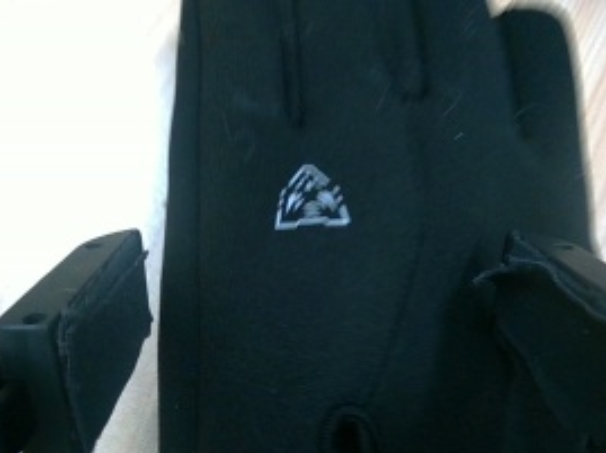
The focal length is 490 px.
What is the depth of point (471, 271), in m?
0.114
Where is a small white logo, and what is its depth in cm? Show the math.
Location: (314, 201)
Edge pixels: (281, 198), (341, 194)
Size in pixels = sqrt((341 - 281)^2 + (198 - 194)^2) = 60 px
Physical size: about 1.5 cm
Distance = focal length * physical size / size in pixels = 490 * 1.5 / 60 = 12.2 cm
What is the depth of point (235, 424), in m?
0.098
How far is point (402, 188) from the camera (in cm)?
12.1
